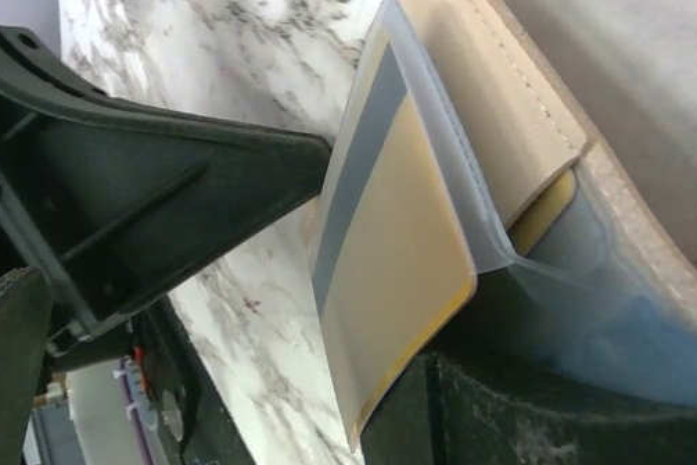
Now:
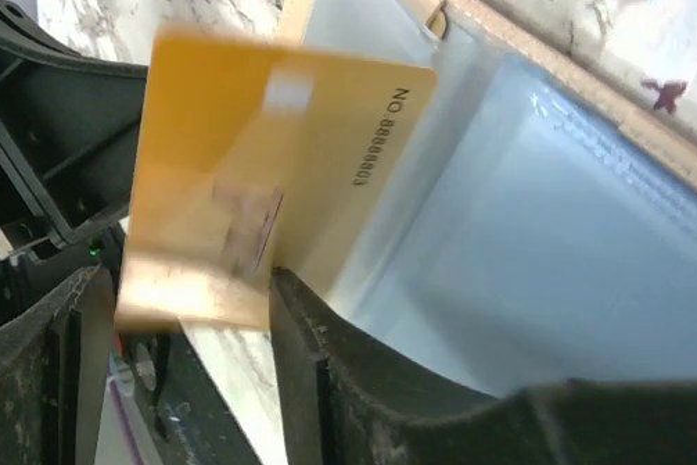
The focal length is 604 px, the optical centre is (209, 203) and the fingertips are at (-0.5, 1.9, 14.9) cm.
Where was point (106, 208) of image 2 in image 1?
[140, 295]
